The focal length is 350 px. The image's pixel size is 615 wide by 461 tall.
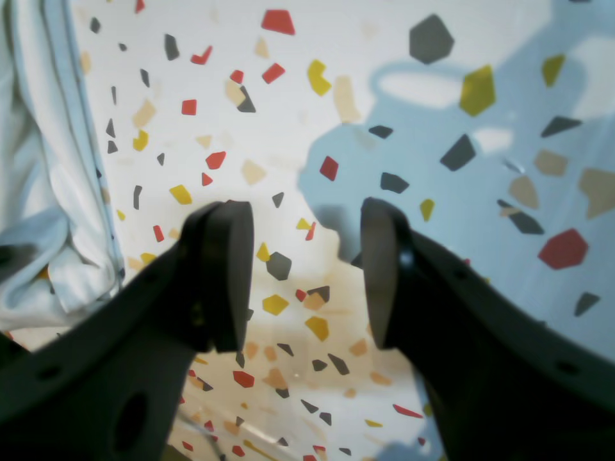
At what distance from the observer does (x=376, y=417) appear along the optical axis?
6.69 inches

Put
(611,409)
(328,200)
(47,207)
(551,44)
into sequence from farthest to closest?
(47,207)
(328,200)
(551,44)
(611,409)

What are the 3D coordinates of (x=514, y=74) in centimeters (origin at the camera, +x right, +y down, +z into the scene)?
(6.1, -4.6, 10.4)

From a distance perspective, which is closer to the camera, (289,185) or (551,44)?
(551,44)

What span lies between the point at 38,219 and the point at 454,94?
224 millimetres

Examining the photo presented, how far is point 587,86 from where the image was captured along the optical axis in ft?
0.319

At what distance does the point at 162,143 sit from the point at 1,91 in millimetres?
88

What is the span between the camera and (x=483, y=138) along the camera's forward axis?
0.113m

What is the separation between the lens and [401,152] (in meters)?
0.125

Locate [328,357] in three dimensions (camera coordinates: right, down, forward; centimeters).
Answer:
(1.0, 6.1, 16.9)

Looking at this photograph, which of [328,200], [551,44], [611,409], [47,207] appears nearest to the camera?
[611,409]

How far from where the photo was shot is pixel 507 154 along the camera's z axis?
0.111 metres

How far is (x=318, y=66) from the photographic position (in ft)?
0.417

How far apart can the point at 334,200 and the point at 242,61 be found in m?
0.066

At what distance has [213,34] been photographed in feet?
0.455

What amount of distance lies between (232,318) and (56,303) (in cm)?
16.6

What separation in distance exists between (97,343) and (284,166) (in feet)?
0.329

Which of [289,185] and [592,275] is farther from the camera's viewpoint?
[289,185]

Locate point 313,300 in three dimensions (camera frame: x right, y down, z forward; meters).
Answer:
(0.003, 0.032, 0.162)

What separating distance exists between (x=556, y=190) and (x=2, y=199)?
257 mm

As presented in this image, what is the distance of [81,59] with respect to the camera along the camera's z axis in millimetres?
166

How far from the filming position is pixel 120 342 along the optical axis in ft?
0.202

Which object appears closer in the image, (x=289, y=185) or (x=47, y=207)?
(x=289, y=185)
